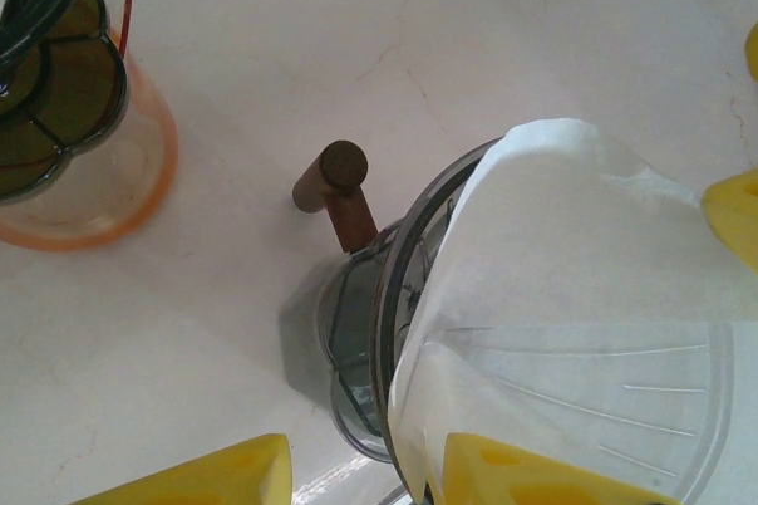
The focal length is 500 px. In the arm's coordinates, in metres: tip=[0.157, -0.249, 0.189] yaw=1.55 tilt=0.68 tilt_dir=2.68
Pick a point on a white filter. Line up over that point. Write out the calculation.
White filter: at (586, 334)
Going straight down, the gripper lands at: (260, 392)
Offset right in the image ≈ 0.078 m
Offset up in the image ≈ 0.024 m
Image right, in the arm's axes = (cos(yaw), sin(yaw)) = (cos(1.55), sin(1.55)) = (0.021, 1.000)
Image up, in the arm's axes = (-sin(yaw), cos(yaw)) = (-1.000, 0.021)
Move = offset right × image right + offset up × image up = 0.078 × (0.021, 1.000) + 0.024 × (-1.000, 0.021) = (-0.022, 0.079) m
Goal = tip + move = (0.157, -0.249) + (-0.022, 0.079) = (0.135, -0.170) m
Distance to move = √((-0.022)² + 0.079²) = 0.082 m
Lined up already (within 0.02 m)? 0.082 ≥ 0.02, so no
